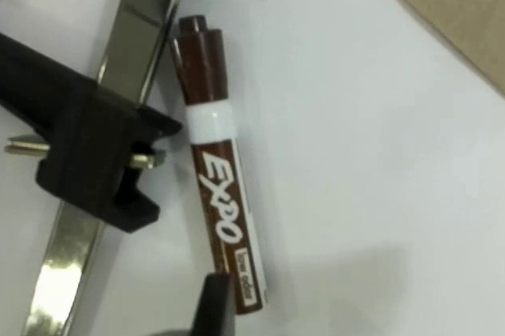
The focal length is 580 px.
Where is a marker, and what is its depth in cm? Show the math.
Position in the image: (198, 44)
Edge pixels: (192, 16), (244, 314)
Size in pixels = √((244 - 192)² + (314 - 16)²) = 303 px
True size ≈ 10.1 cm
Depth = focal length × true size / size in pixels = 580 × 10.1 / 303 = 19.3 cm
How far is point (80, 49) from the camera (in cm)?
20.5
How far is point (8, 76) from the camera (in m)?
0.195
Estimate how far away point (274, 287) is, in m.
0.222
